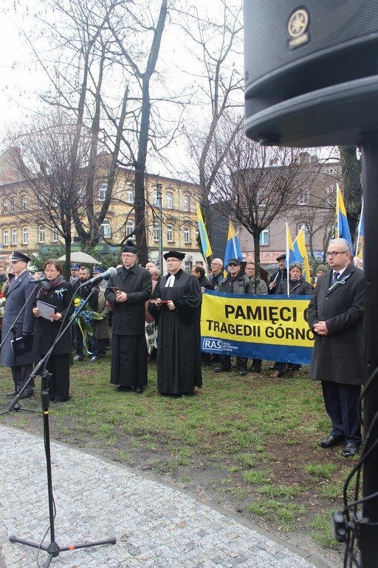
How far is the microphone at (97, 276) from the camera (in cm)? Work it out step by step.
Opposite edges: (80, 286), (116, 270)
Physical size parallel to the image plane ≈ 30.4 cm
Size in pixels = √((116 - 80)² + (286 - 270)²) = 39 px
Focal length ≈ 490 px
Depth = focal length × physical size / size in pixels = 490 × 30.4 / 39 = 381.9 cm
